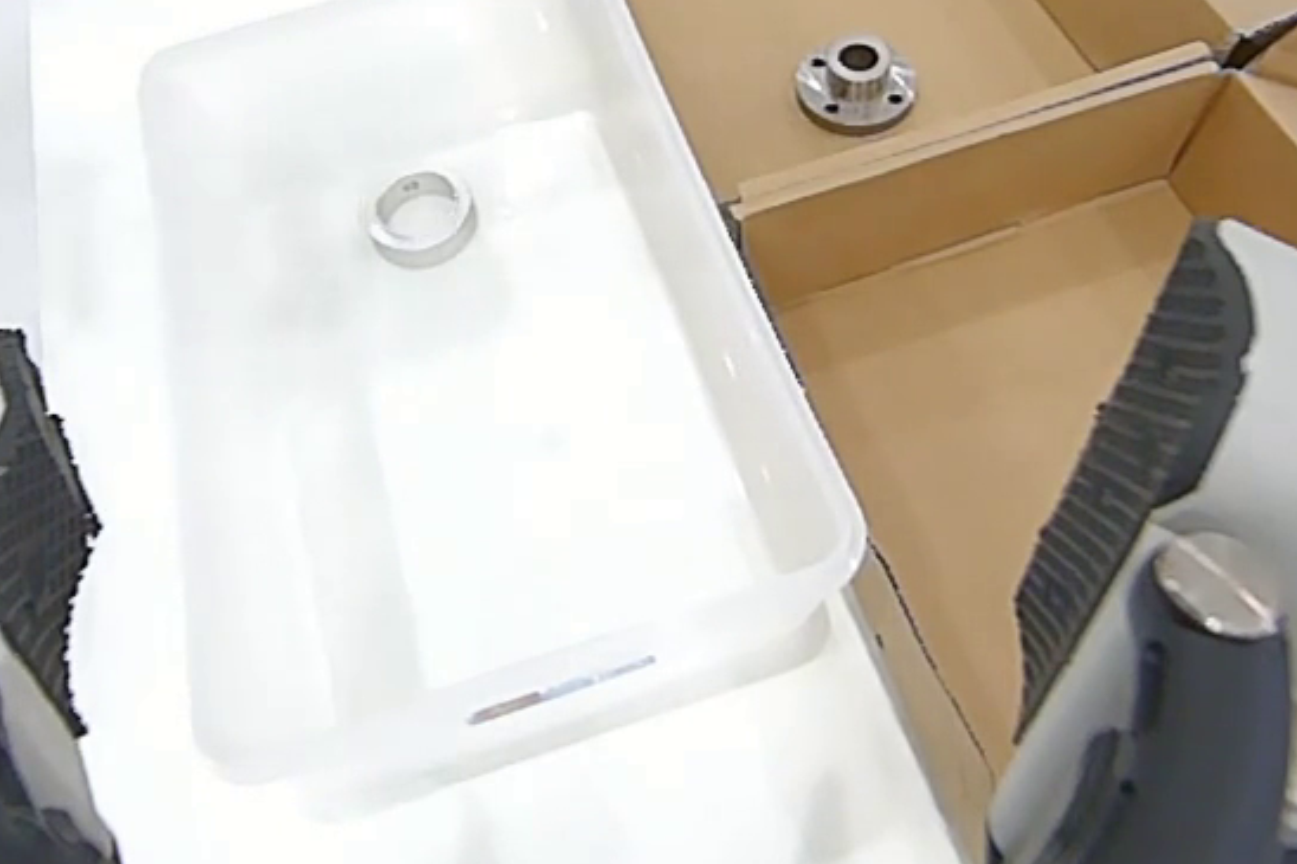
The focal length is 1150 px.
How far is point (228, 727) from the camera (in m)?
0.329
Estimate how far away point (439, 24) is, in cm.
50.3
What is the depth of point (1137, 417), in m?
0.092
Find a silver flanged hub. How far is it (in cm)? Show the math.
Pixel: (857, 79)
Edge pixels: (796, 82), (914, 82)
Apparent size = 914 − 796 = 118 px
Physical size ≈ 5.5 cm
Distance from the camera = focal length × physical size / apparent size = 1150 × 5.5 / 118 = 53.6 cm
